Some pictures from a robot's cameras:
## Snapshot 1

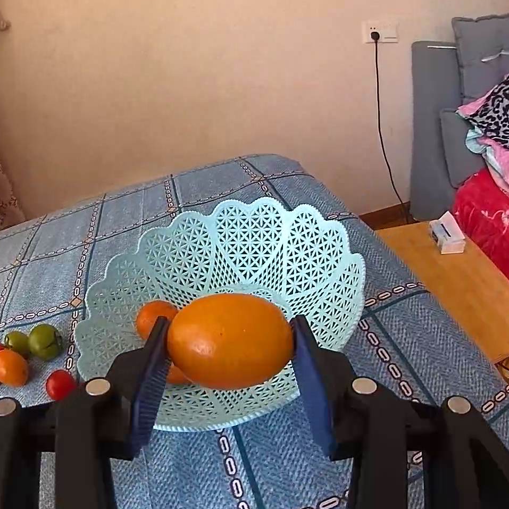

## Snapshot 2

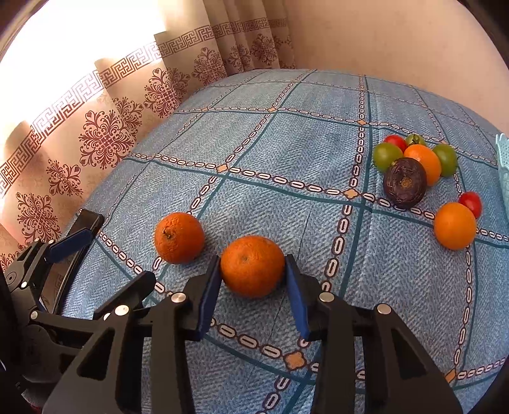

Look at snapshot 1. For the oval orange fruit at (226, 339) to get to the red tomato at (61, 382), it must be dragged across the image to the left.
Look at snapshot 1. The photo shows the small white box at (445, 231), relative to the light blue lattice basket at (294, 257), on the right.
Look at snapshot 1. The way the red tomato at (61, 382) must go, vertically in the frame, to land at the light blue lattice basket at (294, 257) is up.
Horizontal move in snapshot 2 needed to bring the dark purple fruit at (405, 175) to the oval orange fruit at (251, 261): left.
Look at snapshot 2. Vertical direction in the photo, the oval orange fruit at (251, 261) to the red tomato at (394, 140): up.
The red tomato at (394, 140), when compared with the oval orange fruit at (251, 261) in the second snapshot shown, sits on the right.
